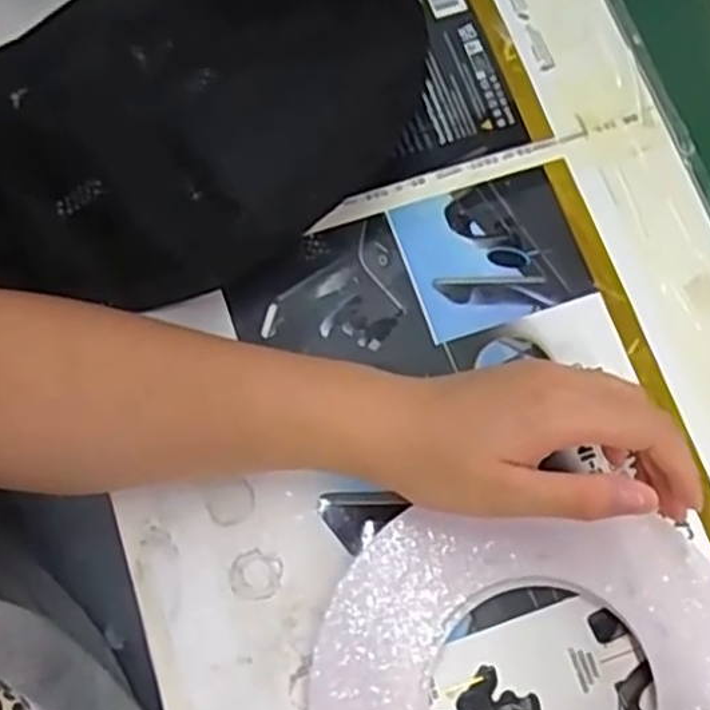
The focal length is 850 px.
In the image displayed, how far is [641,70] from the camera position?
47.4 cm

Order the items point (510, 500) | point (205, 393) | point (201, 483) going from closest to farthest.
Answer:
point (510, 500), point (205, 393), point (201, 483)

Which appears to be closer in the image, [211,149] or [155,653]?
[155,653]

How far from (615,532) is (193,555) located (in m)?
0.196

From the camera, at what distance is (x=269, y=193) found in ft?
1.480

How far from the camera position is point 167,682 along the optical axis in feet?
1.255

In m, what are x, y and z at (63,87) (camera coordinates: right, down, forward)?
(-0.125, -0.114, 0.382)

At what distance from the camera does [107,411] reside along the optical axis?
37.2 centimetres

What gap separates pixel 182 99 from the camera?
1.343 feet

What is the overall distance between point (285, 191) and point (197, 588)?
20.7 cm

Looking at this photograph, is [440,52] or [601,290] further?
[440,52]

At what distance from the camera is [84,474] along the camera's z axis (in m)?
0.387

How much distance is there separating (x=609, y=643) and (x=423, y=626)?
0.090 m

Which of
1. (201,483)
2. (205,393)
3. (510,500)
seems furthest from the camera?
(201,483)

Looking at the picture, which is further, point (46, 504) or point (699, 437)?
point (46, 504)

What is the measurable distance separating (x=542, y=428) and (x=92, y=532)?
29.7 centimetres

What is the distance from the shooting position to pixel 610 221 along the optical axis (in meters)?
0.449

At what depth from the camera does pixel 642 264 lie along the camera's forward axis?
0.438 m

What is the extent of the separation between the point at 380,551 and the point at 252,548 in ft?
0.210

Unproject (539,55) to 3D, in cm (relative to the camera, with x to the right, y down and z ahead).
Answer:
(10.5, -16.8, 49.1)

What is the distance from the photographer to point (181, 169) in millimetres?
428

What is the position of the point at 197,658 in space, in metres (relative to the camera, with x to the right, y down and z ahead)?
(-0.073, 0.141, 0.383)

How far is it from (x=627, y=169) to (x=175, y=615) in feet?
1.071
